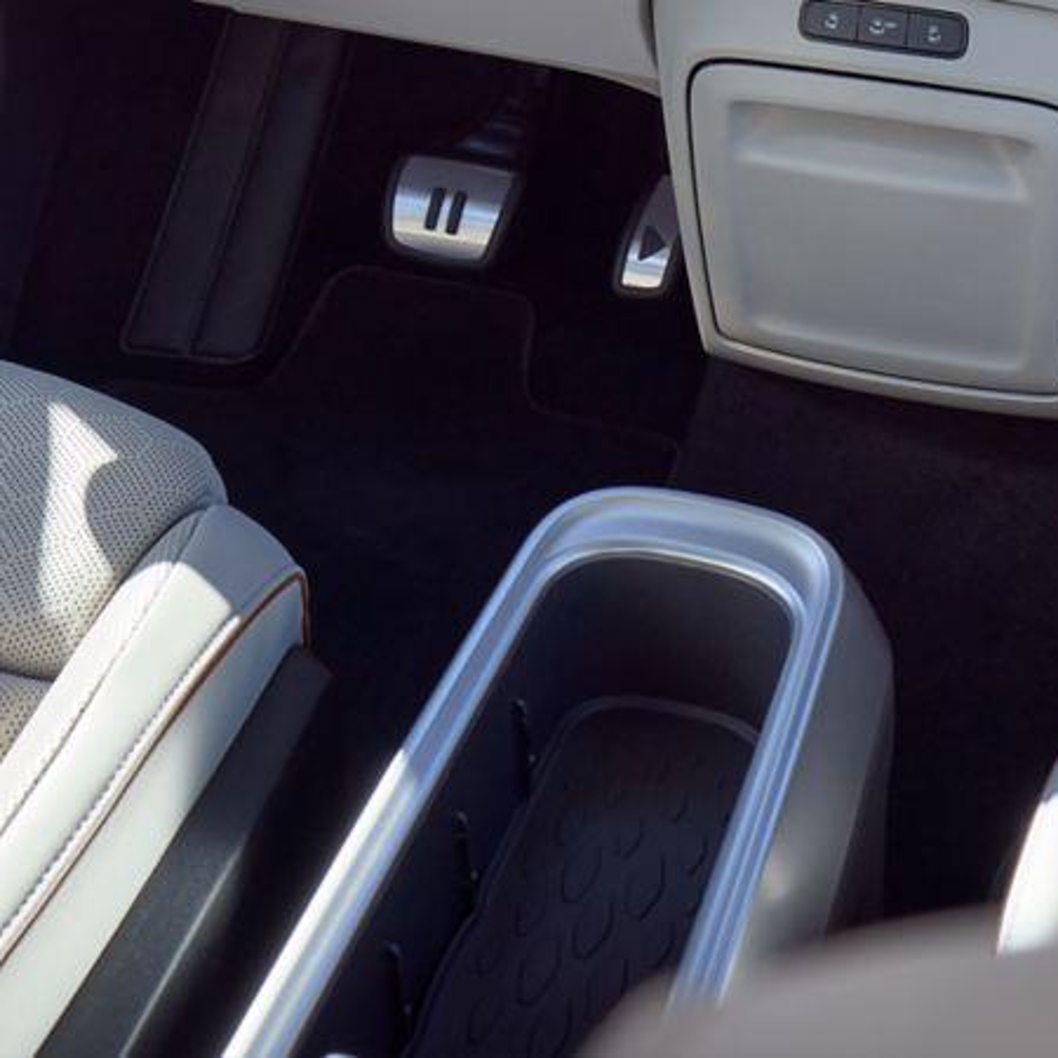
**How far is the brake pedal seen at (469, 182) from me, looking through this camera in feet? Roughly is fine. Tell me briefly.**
Around 7 feet.

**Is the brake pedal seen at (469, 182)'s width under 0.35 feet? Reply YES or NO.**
YES

